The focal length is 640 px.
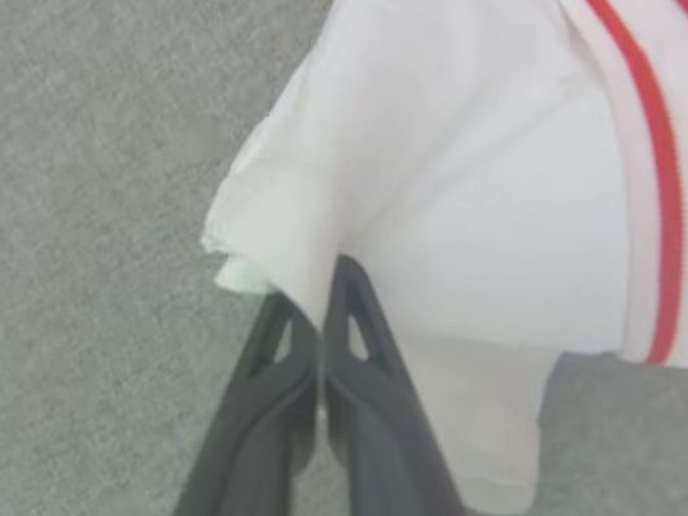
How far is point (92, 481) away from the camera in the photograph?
174 mm

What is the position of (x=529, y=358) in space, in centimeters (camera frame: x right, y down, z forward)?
(4.2, 2.3, 14.5)

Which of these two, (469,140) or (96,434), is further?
(96,434)

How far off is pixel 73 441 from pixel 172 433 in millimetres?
29

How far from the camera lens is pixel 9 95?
0.188 metres

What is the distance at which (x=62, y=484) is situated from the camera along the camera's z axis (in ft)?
0.576

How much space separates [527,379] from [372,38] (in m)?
0.084

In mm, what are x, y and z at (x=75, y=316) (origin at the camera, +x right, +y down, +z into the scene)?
(-75, 16, 178)

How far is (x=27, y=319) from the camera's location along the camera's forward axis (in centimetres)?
18.0

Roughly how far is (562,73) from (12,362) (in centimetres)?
16.4

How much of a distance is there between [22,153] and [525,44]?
14.4 cm

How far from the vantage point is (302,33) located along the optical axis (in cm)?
17.4

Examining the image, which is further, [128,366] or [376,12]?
[128,366]

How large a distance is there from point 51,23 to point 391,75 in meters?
0.116

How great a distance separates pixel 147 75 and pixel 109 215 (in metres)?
0.042

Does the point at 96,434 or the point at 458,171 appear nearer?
the point at 458,171

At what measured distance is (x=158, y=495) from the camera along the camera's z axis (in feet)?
0.562

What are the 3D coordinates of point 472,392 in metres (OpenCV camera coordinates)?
(0.028, 0.029, 0.140)

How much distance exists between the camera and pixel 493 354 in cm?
14.0

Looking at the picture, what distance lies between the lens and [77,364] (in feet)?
0.580

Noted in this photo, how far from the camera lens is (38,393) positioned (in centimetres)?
17.8
